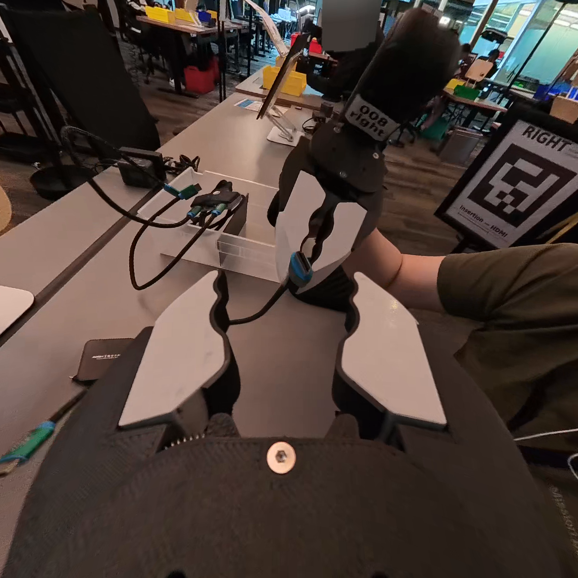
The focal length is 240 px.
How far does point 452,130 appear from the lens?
335.1 centimetres

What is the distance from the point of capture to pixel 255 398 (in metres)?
0.352

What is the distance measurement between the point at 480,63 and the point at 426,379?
18.191ft

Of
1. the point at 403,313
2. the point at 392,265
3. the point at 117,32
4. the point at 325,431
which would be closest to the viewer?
the point at 403,313

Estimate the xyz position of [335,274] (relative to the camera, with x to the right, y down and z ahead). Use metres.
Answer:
(0.103, -0.033, 0.531)

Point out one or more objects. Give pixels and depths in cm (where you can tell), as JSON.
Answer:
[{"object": "desk", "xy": [237, 147], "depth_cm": 101.4}, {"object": "clear tray", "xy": [250, 250]}, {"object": "switch", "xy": [219, 198], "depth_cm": 44.8}, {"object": "worktop", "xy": [94, 281], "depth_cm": 43.5}]

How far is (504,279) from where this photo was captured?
342mm

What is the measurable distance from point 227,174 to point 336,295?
626 mm

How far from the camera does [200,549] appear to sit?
3.9 cm

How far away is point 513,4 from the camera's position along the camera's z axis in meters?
4.221

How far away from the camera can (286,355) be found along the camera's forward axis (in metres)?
0.406

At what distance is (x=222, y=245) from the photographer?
45.3cm

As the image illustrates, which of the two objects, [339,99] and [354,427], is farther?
[339,99]

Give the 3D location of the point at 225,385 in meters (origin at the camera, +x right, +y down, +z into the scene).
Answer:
(-0.019, 0.028, 0.071)

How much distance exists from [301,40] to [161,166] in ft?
2.533

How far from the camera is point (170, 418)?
0.200 feet

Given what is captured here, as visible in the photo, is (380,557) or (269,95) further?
(269,95)

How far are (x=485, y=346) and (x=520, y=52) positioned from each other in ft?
22.611
